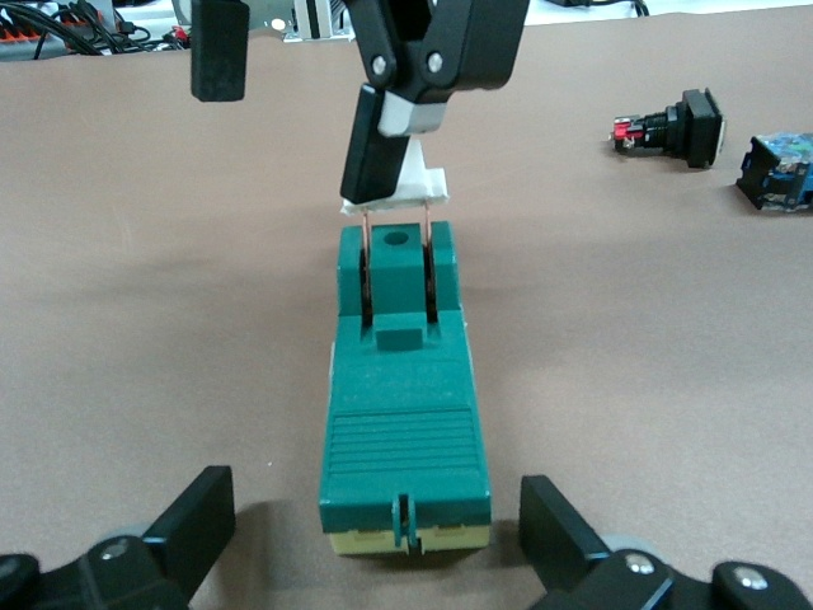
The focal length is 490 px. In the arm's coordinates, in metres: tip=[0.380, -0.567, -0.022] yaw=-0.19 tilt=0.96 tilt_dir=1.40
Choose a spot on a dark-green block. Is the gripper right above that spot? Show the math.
Dark-green block: pixel (403, 421)
Where the gripper would land: (379, 496)
Offset right in the image ≈ 0.009 m
Offset up in the image ≈ -0.001 m
Image right, in the arm's axes = (cos(yaw), sin(yaw)) = (cos(-0.19), sin(-0.19)) = (0.982, -0.189)
Image up, in the arm's axes = (-sin(yaw), cos(yaw)) = (0.189, 0.982)
Move = offset right × image right + offset up × image up = 0.009 × (0.982, -0.189) + (-0.001) × (0.189, 0.982) = (0.009, -0.003) m
Goal = tip + move = (0.380, -0.567) + (0.009, -0.003) = (0.389, -0.570) m
Length of the move = √(0.009² + (-0.003)²) = 0.009 m
Lined up (within 0.02 m)? 0.009 < 0.02, so yes
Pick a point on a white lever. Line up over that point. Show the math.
White lever: pixel (424, 192)
Where the gripper would land: (379, 496)
Offset right in the image ≈ 0.019 m
Offset up in the image ≈ 0.093 m
Image right, in the arm's axes = (cos(yaw), sin(yaw)) = (cos(-0.19), sin(-0.19)) = (0.982, -0.189)
Image up, in the arm's axes = (-sin(yaw), cos(yaw)) = (0.189, 0.982)
Move = offset right × image right + offset up × image up = 0.019 × (0.982, -0.189) + 0.093 × (0.189, 0.982) = (0.036, 0.088) m
Goal = tip + move = (0.380, -0.567) + (0.036, 0.088) = (0.416, -0.479) m
Length of the move = √(0.036² + 0.088²) = 0.095 m
Already lined up (within 0.02 m)? 0.095 ≥ 0.02, so no
